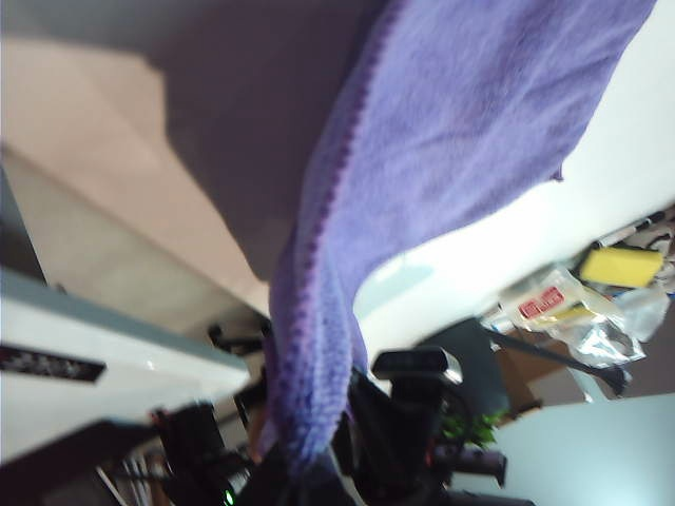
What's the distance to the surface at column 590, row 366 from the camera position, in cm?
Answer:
88.4cm
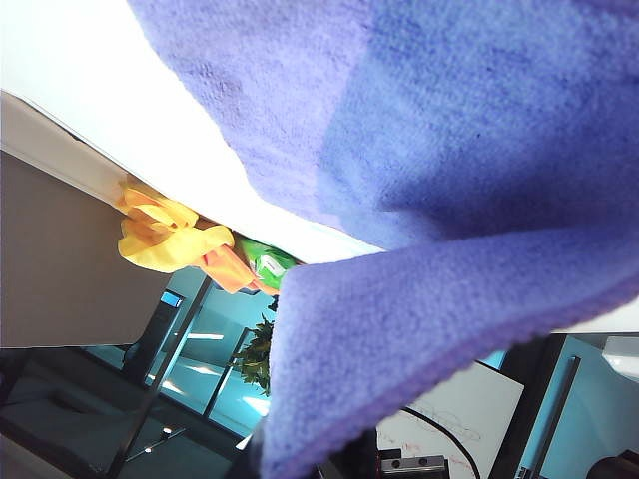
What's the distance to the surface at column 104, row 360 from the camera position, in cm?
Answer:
499.2cm
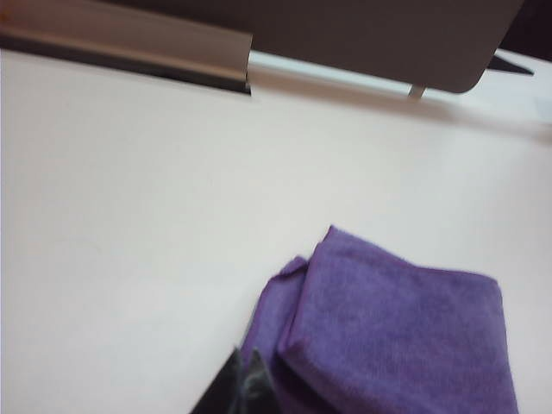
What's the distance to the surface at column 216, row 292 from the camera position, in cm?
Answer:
25.4cm
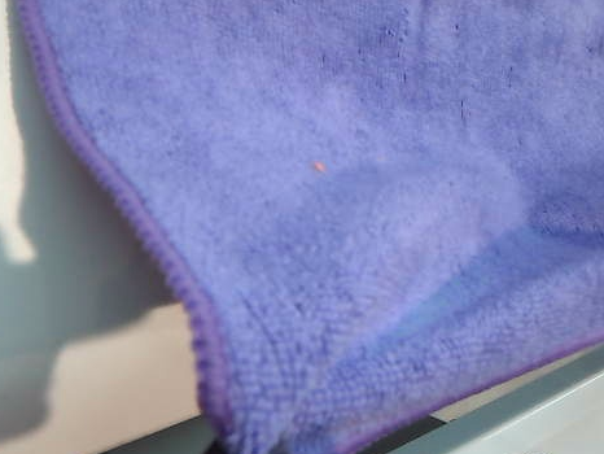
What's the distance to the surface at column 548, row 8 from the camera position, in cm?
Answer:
26.8cm
